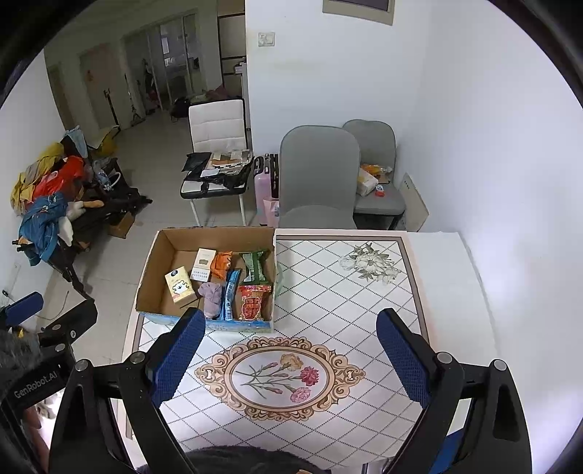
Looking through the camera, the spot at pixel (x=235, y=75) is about 2.9 m away.
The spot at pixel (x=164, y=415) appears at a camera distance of 0.4 m.
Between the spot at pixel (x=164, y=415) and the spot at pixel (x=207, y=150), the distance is 1.6 m.
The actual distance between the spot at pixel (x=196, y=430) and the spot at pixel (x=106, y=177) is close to 2.2 m.
